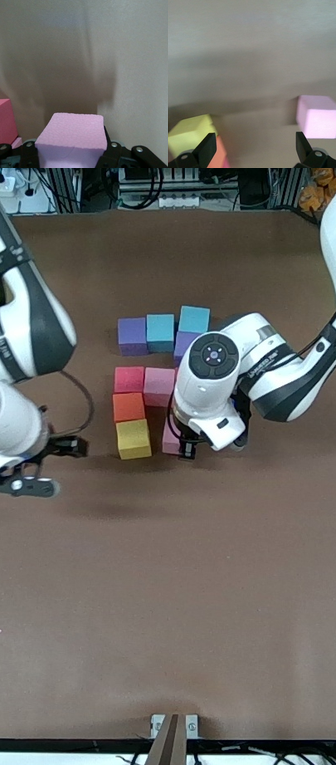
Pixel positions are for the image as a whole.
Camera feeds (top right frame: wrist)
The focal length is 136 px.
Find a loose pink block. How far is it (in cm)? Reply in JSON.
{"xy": [320, 118], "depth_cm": 23.4}
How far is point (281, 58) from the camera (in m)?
0.26
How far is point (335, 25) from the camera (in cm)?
24.2
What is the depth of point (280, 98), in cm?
28.8
